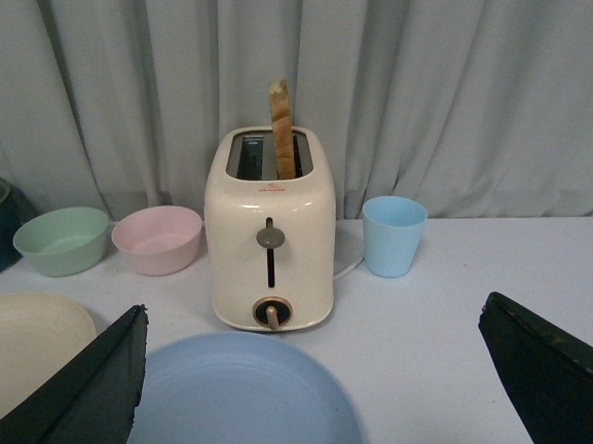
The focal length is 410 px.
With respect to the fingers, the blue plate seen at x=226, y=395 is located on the left.
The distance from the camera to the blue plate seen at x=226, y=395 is 14.3 in.
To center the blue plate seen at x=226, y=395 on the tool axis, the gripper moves 1.7 in left and 9.9 in down.
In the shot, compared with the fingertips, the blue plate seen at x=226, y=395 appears lower.
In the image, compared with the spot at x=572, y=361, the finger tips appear higher.
